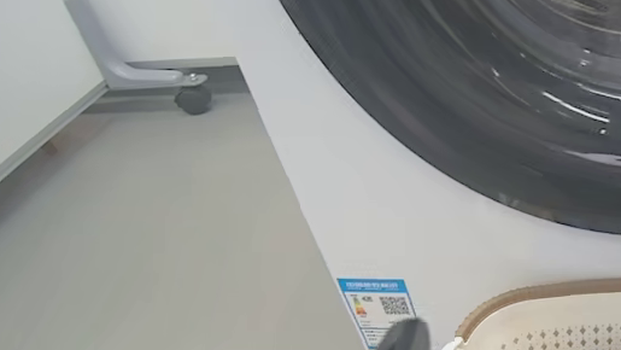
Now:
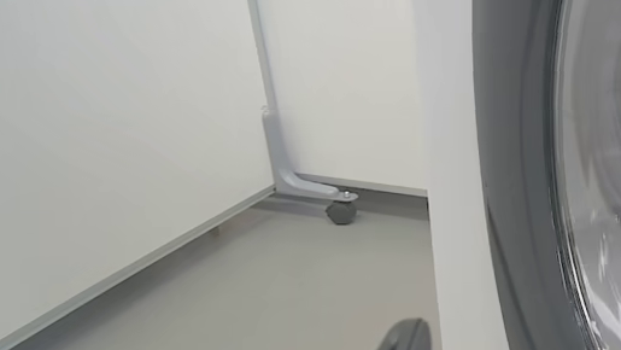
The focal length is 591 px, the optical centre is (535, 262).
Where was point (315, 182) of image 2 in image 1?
[152, 69]
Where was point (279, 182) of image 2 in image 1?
[109, 77]
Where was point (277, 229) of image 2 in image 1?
[124, 132]
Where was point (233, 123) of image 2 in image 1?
[26, 14]
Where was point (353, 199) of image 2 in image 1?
[203, 82]
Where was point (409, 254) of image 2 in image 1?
hidden
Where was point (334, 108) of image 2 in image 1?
out of view
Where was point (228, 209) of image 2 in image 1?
[55, 120]
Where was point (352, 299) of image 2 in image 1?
[227, 197]
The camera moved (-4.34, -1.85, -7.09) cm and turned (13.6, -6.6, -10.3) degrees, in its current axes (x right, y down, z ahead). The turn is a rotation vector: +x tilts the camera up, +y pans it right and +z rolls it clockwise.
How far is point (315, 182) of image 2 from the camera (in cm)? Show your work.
In image 1: (152, 69)
Lens distortion: too large to triangulate
Estimated depth ≈ 124.3 cm
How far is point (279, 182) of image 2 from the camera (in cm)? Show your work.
In image 1: (109, 77)
Lens distortion: too large to triangulate
Estimated depth ≈ 123.5 cm
